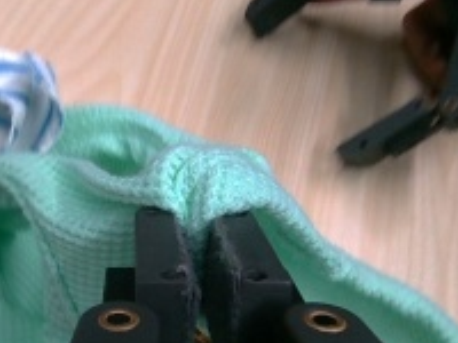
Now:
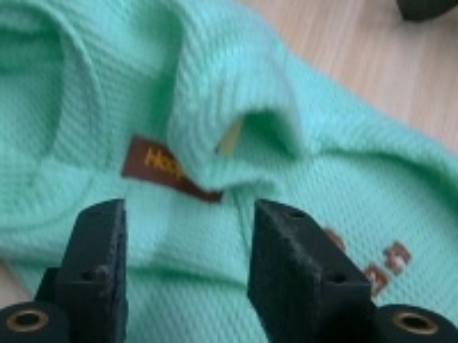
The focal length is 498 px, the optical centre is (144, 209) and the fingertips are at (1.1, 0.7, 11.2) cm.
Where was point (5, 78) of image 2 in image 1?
[21, 256]
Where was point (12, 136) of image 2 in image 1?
[33, 307]
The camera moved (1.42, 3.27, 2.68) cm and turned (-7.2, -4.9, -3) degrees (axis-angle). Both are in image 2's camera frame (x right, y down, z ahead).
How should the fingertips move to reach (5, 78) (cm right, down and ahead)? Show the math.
In image 1: (21, 256)
Lens distortion: small
With the camera's turn undone = (21, 256) rotated by (7.2, 4.9, 3) degrees = (65, 188)
Shift in y = 188 - 78 = 110 px
Pixels from centre = 188 - 209 = -21 px
Depth = (focal length * move down - pixels from centre * move ahead) / shift = (498 * 3.27 - (-21) * 2.68) / 110 = (1628.46 - (-56.28)) / 110 = 1684.74 / 110 = 15.3 cm
Right of the camera = (x - centre x) * depth / focal length = (5 - 144) * 15.3 / 498 = -4.3 cm
Down from the camera = (y - centre y) * depth / focal length = (78 - 209) * 15.3 / 498 = -4.0 cm
From the fingertips = (right, down, depth) - fingertips = (-4.3, -4.0, 15.3) - (1.1, 0.7, 11.2) = (-5.4, -4.7, 4.1) cm
If I closed now, would that point be between the fingertips? no
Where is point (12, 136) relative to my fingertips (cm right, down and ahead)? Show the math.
In image 1: (33, 307)
Lens distortion: small
With the camera's turn undone = (33, 307) rotated by (7.2, 4.9, 3) degrees = (75, 238)
Shift in y = 238 - 136 = 102 px
Pixels from centre = 238 - 209 = 29 px
Depth = (focal length * move down - pixels from centre * move ahead) / shift = (498 * 3.27 - 29 * 2.68) / 102 = (1628.46 - 77.72) / 102 = 1550.74 / 102 = 15.2 cm
Right of the camera = (x - centre x) * depth / focal length = (12 - 144) * 15.2 / 498 = -4.0 cm
Down from the camera = (y - centre y) * depth / focal length = (136 - 209) * 15.2 / 498 = -2.2 cm
From the fingertips = (right, down, depth) - fingertips = (-4.0, -2.2, 15.2) - (1.1, 0.7, 11.2) = (-5.1, -2.9, 4.0) cm
If I closed now, would that point be between the fingertips? no
